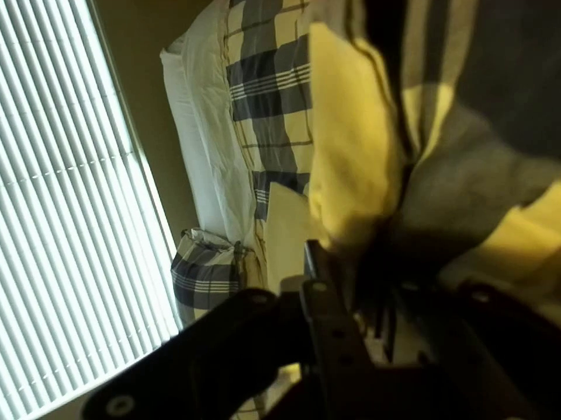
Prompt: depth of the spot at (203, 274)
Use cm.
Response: about 148.1 cm

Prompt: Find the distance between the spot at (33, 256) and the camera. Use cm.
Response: about 157.2 cm

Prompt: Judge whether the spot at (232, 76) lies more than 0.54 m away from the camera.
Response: yep

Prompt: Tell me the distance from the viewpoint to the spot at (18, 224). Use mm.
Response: about 1540 mm

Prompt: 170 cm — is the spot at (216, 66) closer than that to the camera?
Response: yep

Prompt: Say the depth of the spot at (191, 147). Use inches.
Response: about 63.6 in

